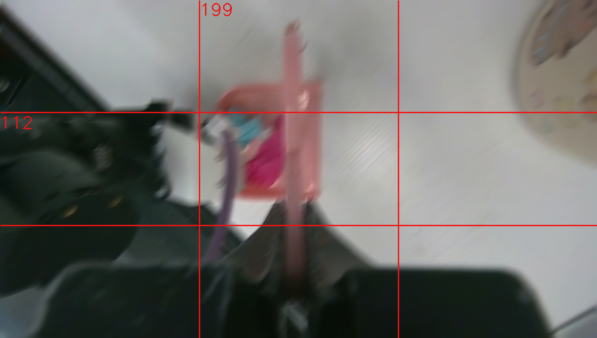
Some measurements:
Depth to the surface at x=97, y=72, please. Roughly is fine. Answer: 0.40 m
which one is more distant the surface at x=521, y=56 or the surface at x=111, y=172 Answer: the surface at x=521, y=56
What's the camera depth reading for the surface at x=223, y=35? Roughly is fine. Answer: 0.36 m
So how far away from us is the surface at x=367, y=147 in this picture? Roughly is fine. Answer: 0.37 m
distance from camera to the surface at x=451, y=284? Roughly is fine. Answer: 0.03 m
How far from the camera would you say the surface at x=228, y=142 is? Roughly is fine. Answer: 0.23 m
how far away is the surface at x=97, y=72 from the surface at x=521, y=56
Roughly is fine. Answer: 0.51 m
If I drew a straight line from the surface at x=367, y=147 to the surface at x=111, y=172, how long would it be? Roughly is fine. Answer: 0.27 m
